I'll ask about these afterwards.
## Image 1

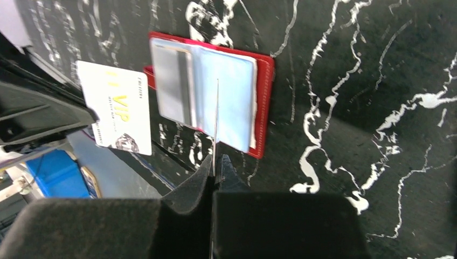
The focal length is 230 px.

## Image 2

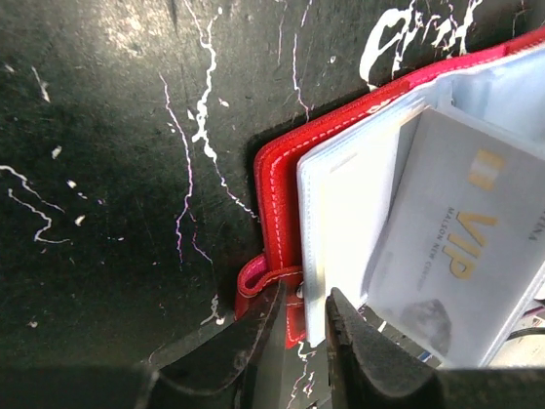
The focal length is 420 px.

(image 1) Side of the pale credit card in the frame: left.
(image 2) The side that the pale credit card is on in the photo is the right.
